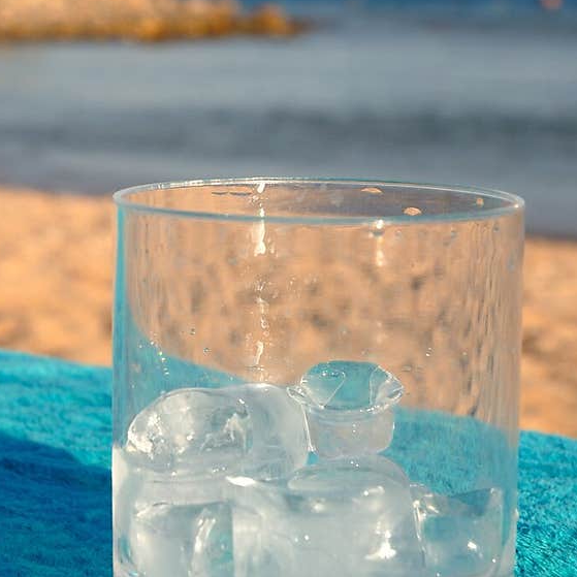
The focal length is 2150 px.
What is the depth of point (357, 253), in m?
0.405
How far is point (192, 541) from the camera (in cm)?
40.3
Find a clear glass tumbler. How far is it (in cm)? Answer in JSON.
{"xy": [314, 440], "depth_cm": 42.0}
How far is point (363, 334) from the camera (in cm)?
41.3
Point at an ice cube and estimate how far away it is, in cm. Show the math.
Position in the image: (221, 431)
Edge pixels: (128, 433), (307, 430)
Size in pixels = sqrt((307 - 128)**2 + (433 - 430)**2) = 179 px
Physical size ~ 3.4 cm
Depth = focal length * physical size / size in pixels = 2150 * 3.4 / 179 = 40.8 cm
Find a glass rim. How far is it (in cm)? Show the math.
Position in the image: (321, 220)
Edge pixels: (113, 197), (524, 205)
Size in pixels = sqrt((524 - 113)**2 + (205 - 197)**2) = 411 px
Physical size ~ 8.0 cm
Depth = focal length * physical size / size in pixels = 2150 * 8.0 / 411 = 41.8 cm
